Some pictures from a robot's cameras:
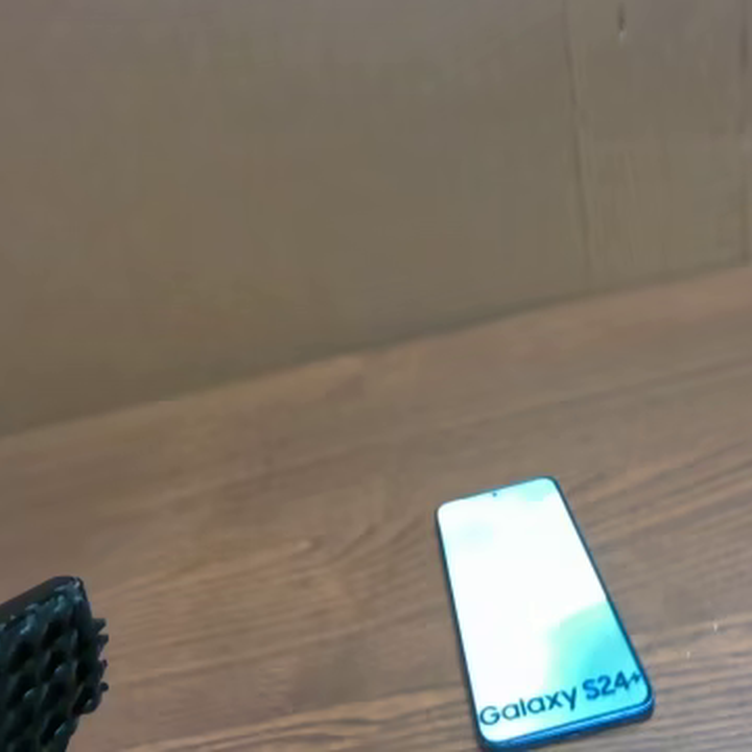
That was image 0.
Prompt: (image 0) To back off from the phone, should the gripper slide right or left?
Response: left

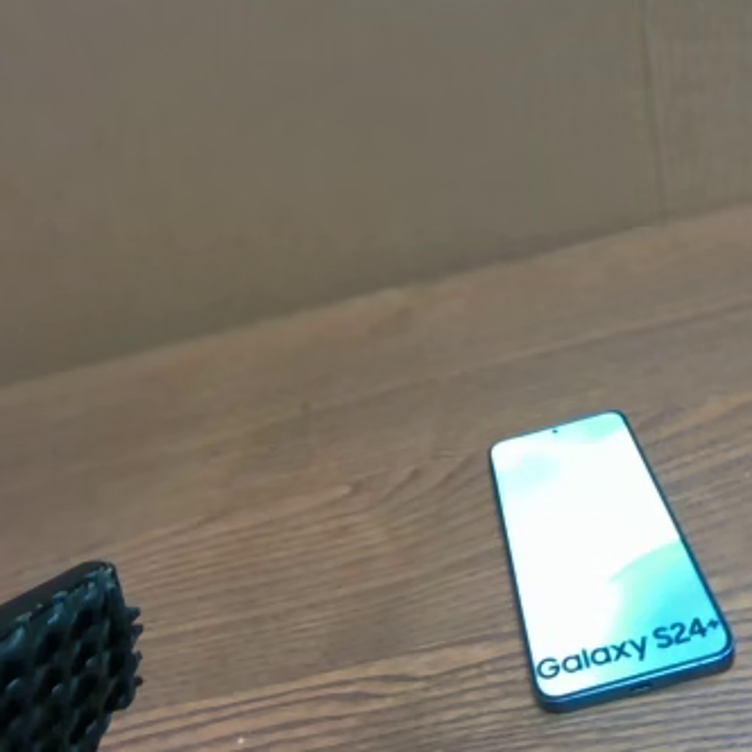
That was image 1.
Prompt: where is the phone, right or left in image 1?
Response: right

